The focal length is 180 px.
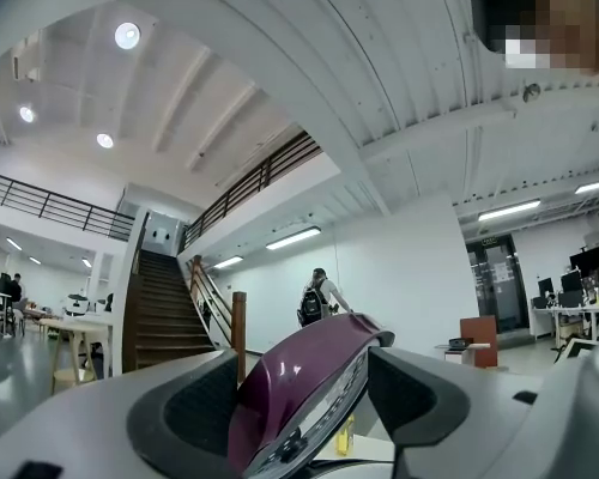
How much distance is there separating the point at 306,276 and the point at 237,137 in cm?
510.8

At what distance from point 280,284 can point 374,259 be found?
2.000 m

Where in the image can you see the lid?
(300, 390)

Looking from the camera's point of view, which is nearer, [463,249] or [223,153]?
[463,249]

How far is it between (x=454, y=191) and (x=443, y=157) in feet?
2.854

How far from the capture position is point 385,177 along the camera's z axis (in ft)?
7.371

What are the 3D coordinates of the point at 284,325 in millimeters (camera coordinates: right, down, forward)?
(-309, 1710, 3370)

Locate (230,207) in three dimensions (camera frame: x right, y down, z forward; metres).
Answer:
(-1.463, -0.694, 3.763)

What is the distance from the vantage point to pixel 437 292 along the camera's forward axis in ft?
6.472

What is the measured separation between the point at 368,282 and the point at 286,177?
76.85 inches

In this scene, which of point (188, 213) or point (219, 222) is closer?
point (219, 222)

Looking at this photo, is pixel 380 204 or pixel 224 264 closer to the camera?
pixel 380 204

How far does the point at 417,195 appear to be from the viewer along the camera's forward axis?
2.520m

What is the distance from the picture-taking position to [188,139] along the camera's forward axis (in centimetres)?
544.9

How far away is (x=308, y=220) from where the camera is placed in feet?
10.904

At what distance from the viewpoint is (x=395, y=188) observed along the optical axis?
243.2 cm

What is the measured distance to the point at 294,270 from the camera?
3636mm

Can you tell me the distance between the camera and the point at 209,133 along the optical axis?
5359 mm
